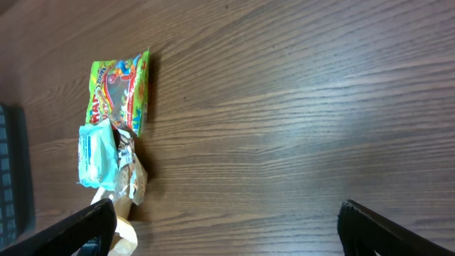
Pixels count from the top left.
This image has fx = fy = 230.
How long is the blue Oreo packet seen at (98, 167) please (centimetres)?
11.5
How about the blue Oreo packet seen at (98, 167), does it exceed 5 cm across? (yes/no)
yes
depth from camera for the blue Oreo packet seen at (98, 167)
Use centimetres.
40.1
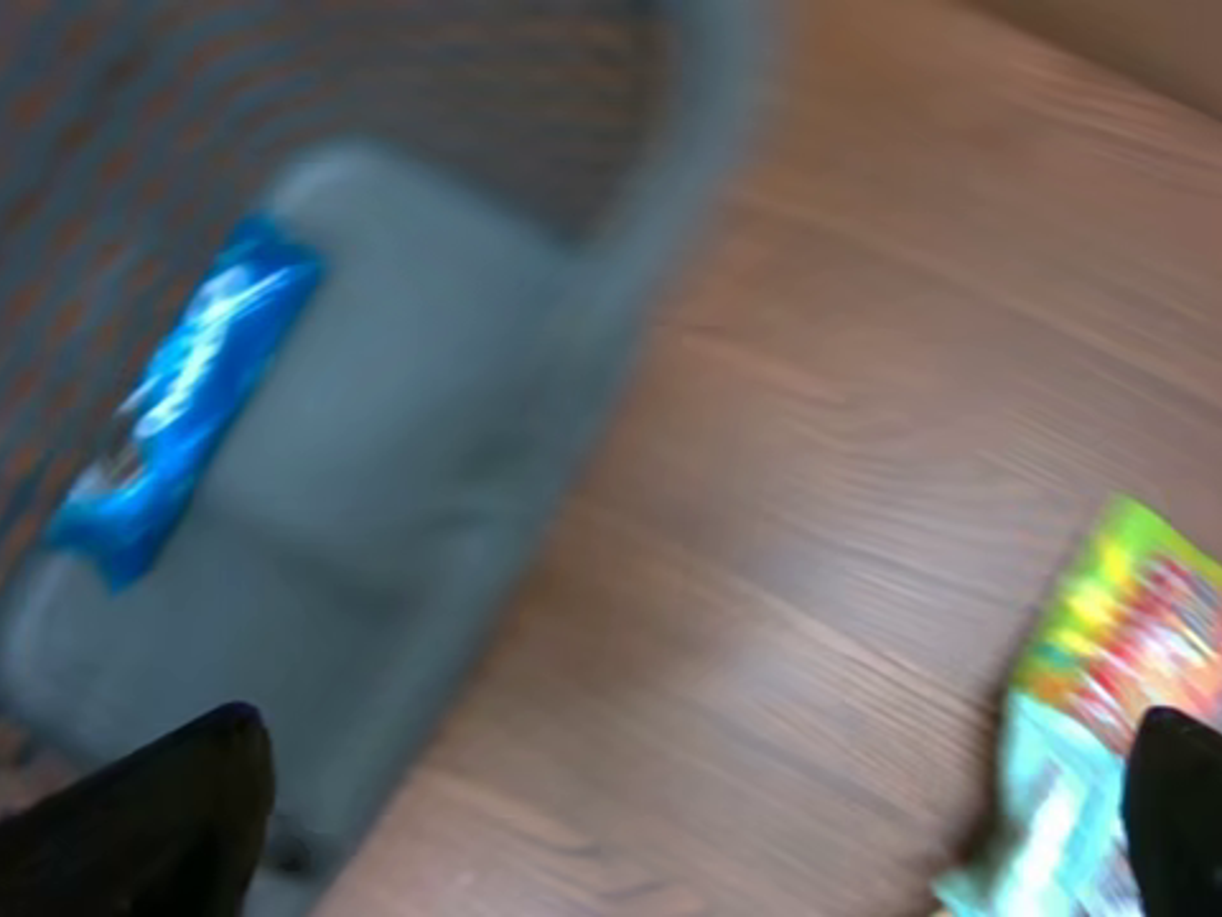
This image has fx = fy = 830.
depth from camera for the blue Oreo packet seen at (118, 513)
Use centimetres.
40.6
